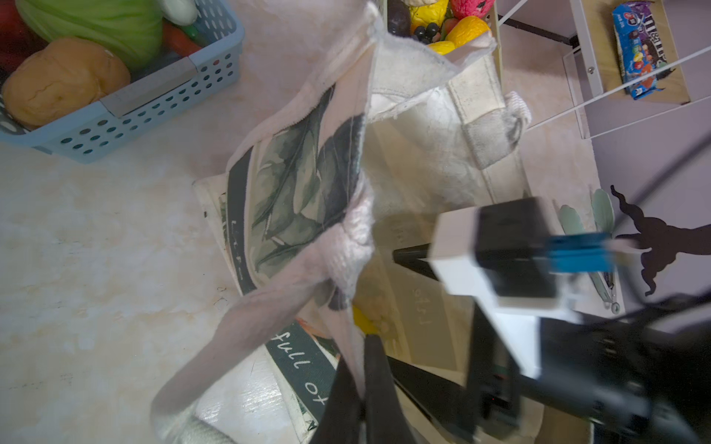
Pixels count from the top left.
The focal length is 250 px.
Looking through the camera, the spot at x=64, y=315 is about 23.8 cm away.
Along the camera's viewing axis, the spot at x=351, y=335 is 7.6 cm out.
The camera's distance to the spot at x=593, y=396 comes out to 13.3 cm.
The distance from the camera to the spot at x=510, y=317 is 12.8 cm.
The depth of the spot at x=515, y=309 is 11.2 cm.
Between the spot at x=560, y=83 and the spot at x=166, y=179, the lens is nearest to the spot at x=166, y=179.
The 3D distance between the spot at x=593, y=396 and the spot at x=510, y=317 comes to 6.4 cm.
